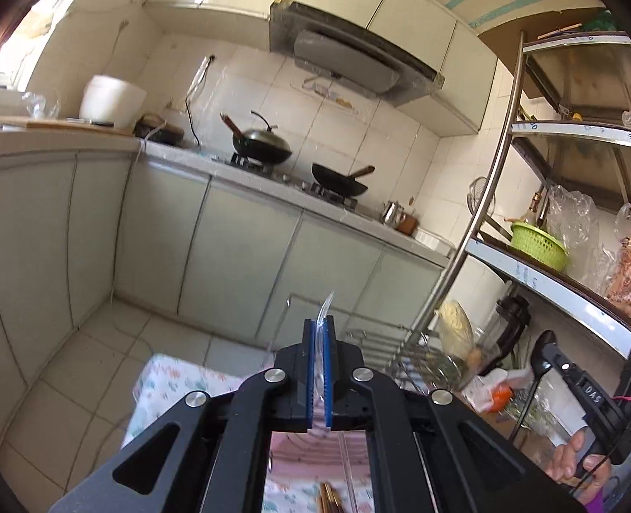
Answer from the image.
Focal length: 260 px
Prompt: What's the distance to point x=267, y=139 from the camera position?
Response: Point x=267, y=139 sits about 108 cm away.

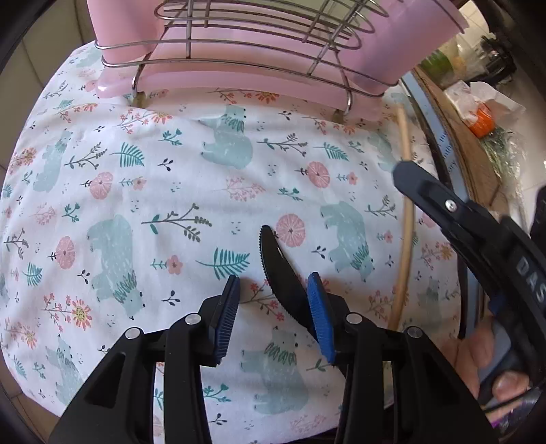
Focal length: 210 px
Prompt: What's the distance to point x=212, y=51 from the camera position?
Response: Point x=212, y=51 sits about 12 cm away.

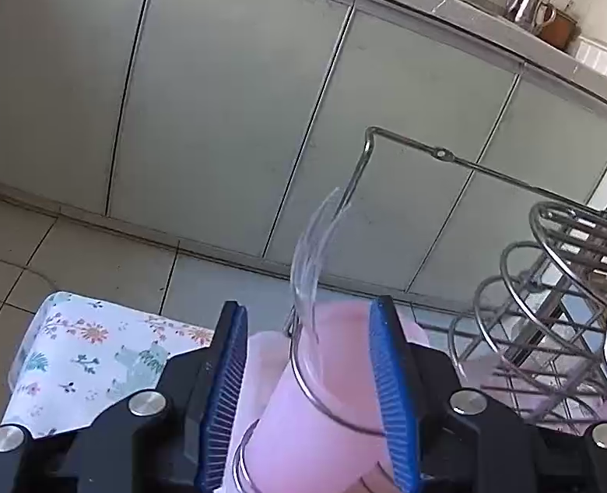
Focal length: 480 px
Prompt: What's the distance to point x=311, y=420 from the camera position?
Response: Point x=311, y=420 sits about 16 cm away.

